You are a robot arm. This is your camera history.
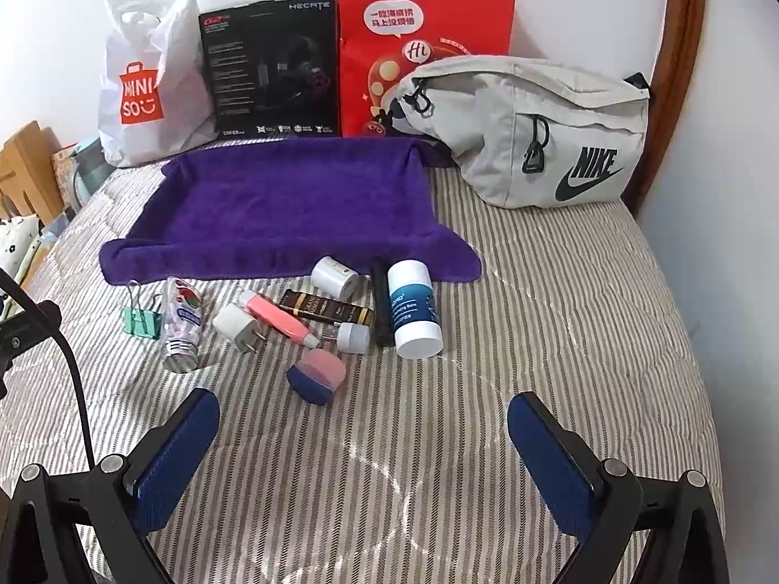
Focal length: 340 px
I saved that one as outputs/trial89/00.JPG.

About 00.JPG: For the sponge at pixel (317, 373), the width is 4 cm.
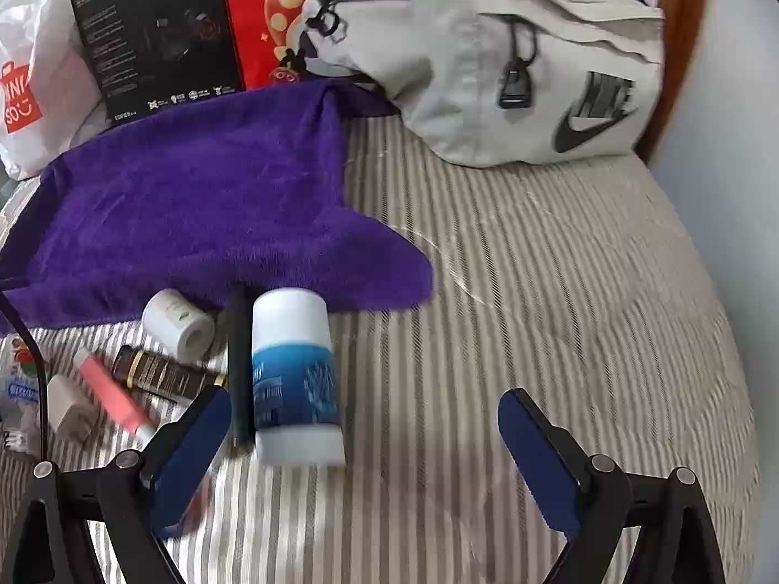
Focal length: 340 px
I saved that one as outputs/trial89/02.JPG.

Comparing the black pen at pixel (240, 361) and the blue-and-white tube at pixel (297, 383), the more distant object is the black pen.
